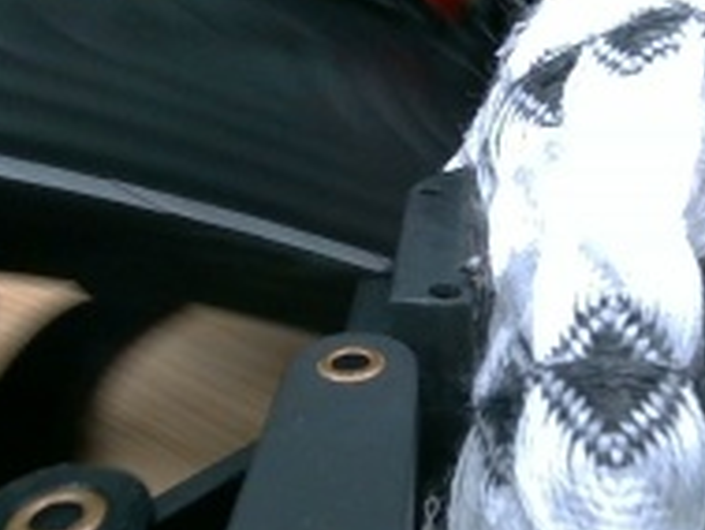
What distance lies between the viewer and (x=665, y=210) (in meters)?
0.07

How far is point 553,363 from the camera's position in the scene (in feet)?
0.23

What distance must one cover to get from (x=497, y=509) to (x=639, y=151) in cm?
3.5

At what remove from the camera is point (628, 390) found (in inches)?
2.64

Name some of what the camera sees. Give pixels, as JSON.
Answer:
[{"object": "cloth", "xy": [688, 195]}]

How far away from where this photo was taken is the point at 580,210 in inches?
2.88

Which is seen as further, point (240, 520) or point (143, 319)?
point (143, 319)

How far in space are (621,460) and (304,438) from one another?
2.6 centimetres

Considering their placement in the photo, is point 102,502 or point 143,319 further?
point 143,319

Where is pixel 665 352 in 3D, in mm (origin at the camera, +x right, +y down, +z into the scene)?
(27, 8, 68)

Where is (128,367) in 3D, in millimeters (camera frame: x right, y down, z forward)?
(-94, 44, 369)

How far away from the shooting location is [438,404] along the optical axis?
85mm

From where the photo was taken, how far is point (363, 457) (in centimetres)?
6.4

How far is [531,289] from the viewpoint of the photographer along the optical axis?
74 mm

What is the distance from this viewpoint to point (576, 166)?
0.07 m
